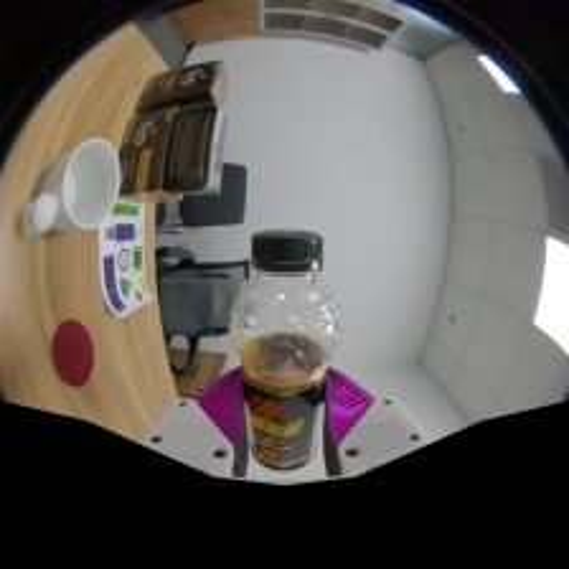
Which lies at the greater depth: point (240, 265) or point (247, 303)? point (240, 265)
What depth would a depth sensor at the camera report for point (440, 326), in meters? 1.74m
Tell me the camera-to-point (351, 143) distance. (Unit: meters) 1.38m
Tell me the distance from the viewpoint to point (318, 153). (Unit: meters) 1.40m
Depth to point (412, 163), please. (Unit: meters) 1.43m
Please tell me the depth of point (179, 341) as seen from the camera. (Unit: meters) 1.65m
